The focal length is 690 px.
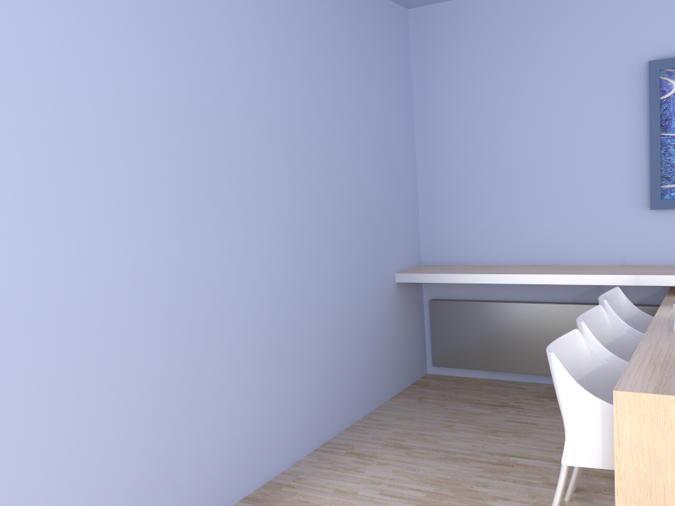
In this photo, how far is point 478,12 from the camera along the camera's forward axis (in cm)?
471

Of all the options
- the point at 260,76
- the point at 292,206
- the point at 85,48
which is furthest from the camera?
the point at 292,206

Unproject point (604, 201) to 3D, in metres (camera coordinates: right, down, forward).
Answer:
(1.73, -0.34, 4.43)

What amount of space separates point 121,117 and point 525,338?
3162mm

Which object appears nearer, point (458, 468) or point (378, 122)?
point (458, 468)

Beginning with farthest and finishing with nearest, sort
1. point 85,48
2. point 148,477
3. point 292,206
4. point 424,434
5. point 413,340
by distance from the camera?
point 413,340 → point 424,434 → point 292,206 → point 148,477 → point 85,48

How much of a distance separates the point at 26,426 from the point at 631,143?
12.3ft

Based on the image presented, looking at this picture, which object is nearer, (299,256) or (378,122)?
(299,256)

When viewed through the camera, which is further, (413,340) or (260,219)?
(413,340)

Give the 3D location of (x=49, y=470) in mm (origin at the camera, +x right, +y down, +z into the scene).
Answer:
(-999, 755, 2372)

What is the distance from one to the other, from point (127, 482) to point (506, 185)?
10.4 ft

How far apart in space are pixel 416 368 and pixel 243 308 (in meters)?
2.11

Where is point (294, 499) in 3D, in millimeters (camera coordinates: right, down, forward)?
(-202, 1172, 3233)

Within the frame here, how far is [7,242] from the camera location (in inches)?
88.7

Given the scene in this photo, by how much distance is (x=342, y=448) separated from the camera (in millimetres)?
3831

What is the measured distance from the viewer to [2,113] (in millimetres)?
2249

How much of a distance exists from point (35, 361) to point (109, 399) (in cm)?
36

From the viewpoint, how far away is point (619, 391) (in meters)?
2.27

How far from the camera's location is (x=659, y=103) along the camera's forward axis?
4143 mm

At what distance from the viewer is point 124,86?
2.69m

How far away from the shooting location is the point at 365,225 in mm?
4376

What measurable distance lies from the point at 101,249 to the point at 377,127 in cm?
241

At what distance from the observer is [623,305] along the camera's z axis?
12.7ft
